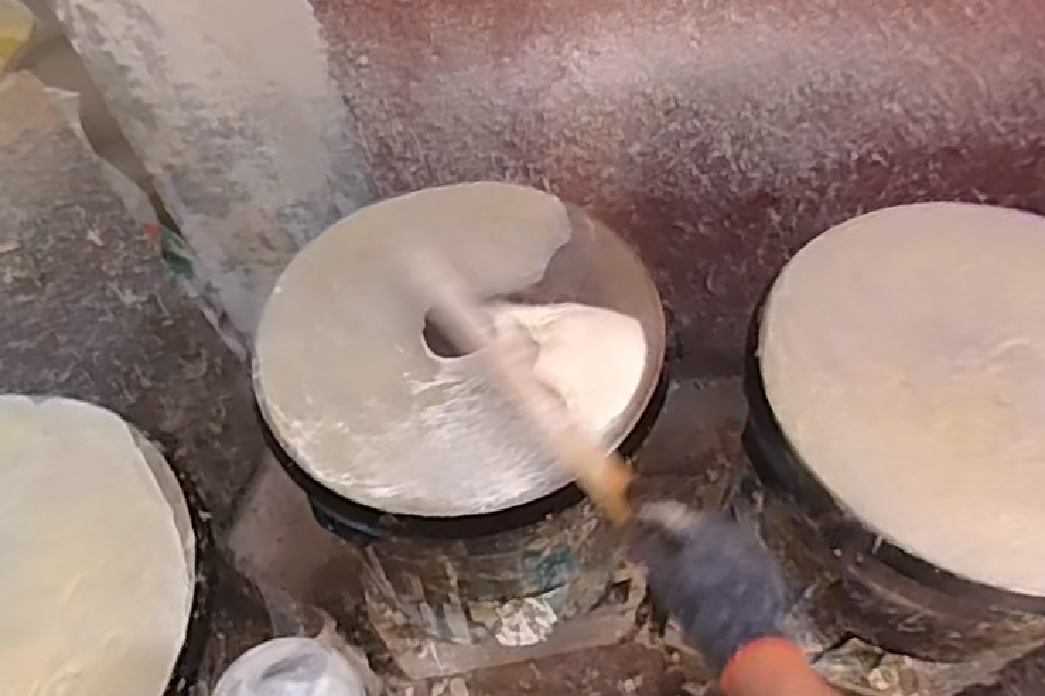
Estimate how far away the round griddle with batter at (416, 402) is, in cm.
77.7
